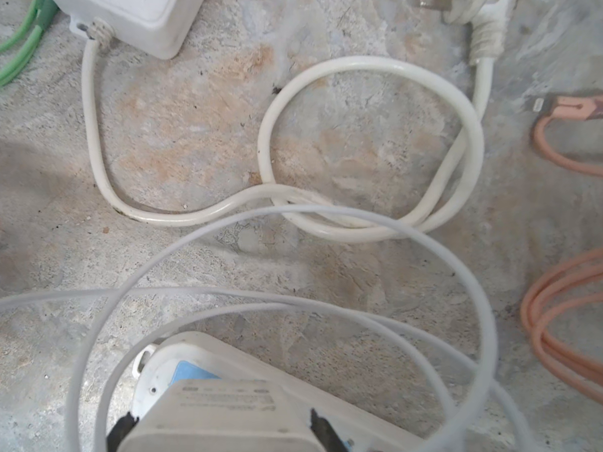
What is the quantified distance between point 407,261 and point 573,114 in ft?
0.32

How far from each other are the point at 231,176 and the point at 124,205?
0.06 metres

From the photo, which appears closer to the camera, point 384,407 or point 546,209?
point 384,407

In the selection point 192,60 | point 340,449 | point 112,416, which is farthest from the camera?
point 192,60

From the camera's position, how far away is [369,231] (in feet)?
0.53

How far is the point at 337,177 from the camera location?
18.8cm

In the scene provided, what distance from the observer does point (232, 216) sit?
0.564 feet

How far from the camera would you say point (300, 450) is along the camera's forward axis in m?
0.07

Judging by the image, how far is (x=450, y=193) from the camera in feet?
0.64

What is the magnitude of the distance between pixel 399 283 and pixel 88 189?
175 mm

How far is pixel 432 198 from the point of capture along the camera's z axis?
17.8 cm

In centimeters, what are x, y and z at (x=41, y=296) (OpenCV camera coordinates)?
(-14.4, 3.7, 15.9)

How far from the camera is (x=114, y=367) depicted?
16.1cm

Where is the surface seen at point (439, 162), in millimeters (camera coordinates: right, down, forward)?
(67, -30, 196)

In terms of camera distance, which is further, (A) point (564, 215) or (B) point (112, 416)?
(A) point (564, 215)

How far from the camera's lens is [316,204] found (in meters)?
0.17

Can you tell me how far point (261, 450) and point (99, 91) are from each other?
0.633 ft

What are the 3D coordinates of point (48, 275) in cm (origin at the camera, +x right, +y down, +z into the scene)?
(-14.1, 2.6, 16.2)

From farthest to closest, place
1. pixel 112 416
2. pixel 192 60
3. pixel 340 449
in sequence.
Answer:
pixel 192 60 → pixel 112 416 → pixel 340 449

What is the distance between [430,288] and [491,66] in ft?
0.34

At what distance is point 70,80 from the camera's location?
17.5cm

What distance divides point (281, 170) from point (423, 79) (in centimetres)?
7.9

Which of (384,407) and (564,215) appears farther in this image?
(564,215)
